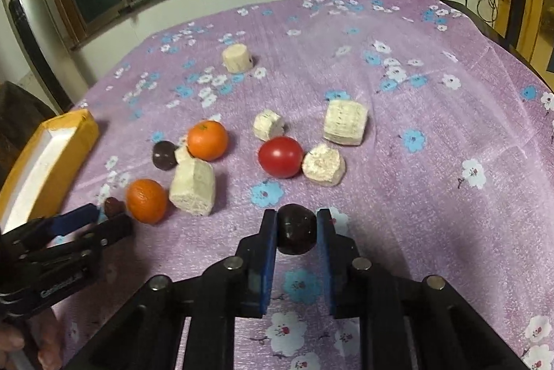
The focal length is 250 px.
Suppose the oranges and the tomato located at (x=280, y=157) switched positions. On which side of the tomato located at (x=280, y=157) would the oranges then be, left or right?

right

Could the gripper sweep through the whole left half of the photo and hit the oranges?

yes

